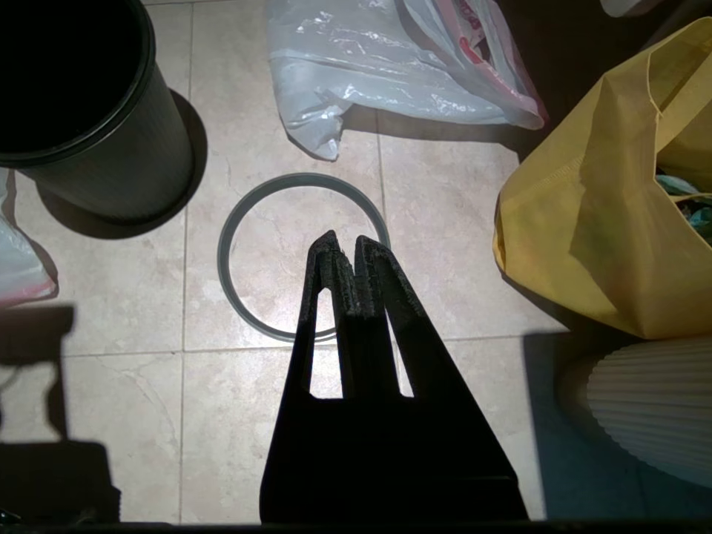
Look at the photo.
Query: distance from camera to the full bag at (373, 67)? Tell me briefly.
Result: Maybe 706mm.
Query: How far does the spot at (532, 103) lie from the point of view of this shot? Tell me briefly.
Result: The depth is 680mm.
Query: How far away does the spot at (185, 460) sit from the point where this was shot? Tell me briefly.
Result: It's roughly 634mm from the lens.
